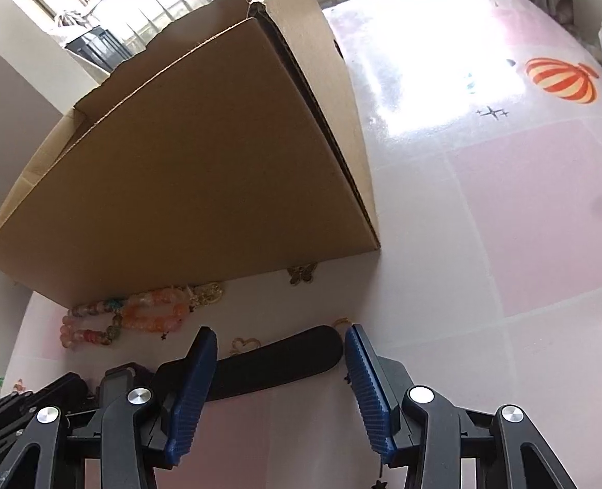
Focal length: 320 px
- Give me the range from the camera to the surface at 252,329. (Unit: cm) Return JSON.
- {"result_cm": 18.3}
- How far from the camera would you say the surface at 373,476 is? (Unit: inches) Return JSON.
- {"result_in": 4.4}
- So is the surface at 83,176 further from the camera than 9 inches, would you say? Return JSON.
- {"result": false}
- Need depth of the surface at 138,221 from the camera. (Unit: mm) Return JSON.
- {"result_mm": 153}
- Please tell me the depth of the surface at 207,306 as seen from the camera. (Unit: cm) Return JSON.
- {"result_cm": 20.5}
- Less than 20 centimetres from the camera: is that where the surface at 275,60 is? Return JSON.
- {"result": true}
